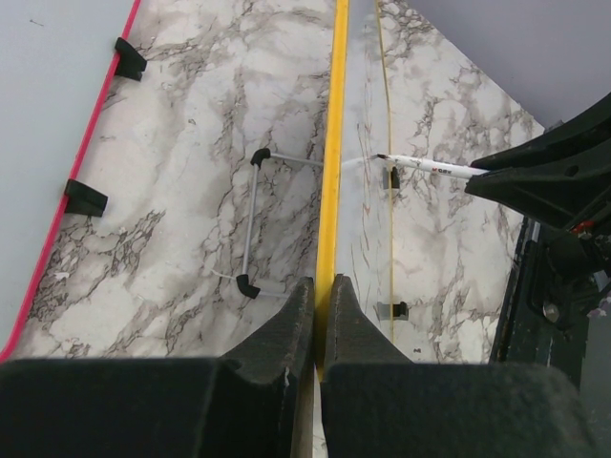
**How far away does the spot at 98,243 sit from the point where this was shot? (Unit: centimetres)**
34.7 cm

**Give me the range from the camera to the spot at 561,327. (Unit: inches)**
20.3 in

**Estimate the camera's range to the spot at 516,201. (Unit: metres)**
0.300 m

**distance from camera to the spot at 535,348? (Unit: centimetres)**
48.6 cm

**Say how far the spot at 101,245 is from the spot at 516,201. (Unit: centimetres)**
32.8 cm

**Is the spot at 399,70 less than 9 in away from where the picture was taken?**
Nope

